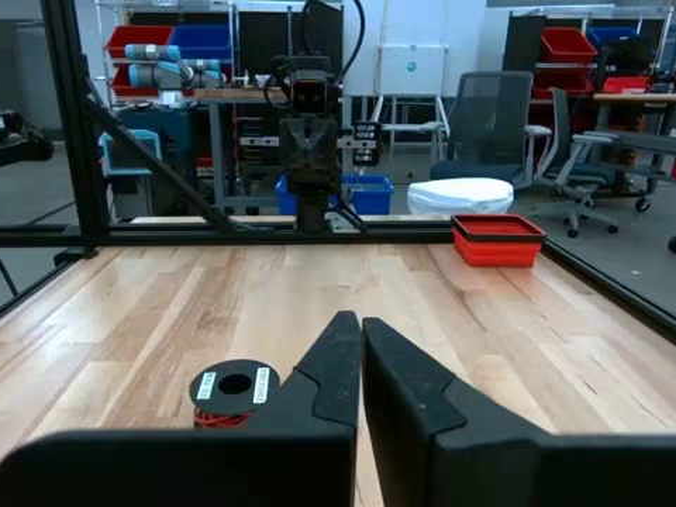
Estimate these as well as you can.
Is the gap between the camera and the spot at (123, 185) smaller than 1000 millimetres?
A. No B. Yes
A.
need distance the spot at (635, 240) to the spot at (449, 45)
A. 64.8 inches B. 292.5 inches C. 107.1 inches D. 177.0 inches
C.
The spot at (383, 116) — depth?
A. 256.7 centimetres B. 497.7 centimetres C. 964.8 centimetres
B.
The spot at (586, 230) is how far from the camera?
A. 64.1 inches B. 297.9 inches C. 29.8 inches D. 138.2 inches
D.
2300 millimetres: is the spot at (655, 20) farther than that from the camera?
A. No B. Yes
B.
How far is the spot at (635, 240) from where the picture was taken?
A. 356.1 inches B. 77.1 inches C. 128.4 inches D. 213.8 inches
C.
